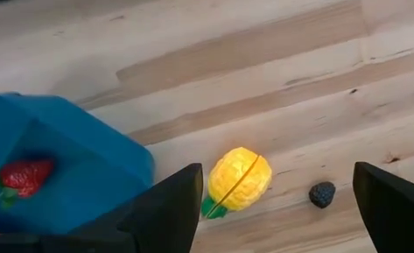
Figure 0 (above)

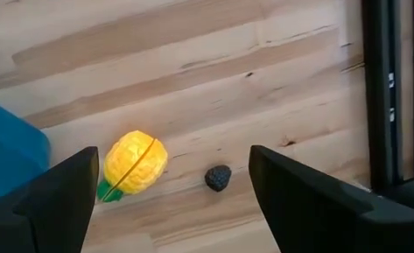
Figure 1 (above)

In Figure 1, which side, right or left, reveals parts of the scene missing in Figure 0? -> Right
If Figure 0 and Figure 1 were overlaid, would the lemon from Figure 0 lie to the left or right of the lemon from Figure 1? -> Right
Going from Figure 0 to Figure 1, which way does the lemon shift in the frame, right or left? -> Left
